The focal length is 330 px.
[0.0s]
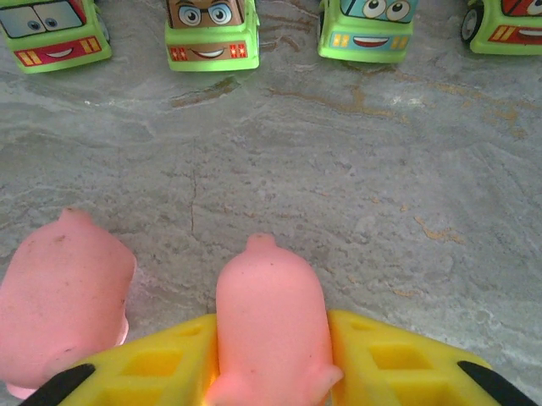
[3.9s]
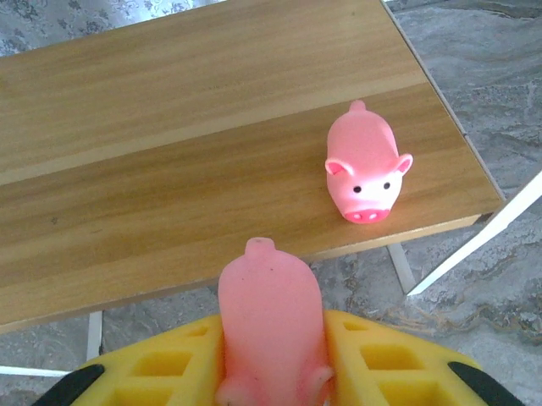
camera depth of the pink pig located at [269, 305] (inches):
3.0
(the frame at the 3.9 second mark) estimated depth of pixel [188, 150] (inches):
6.9
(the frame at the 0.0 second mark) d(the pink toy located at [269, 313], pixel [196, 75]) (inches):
3.4
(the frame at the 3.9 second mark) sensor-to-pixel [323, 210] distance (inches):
5.9
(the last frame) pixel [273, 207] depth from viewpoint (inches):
6.0
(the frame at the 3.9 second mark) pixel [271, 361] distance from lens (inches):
2.8
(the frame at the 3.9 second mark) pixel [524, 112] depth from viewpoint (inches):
13.7
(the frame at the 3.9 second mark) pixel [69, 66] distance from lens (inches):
8.8
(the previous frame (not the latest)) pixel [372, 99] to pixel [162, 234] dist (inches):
3.3
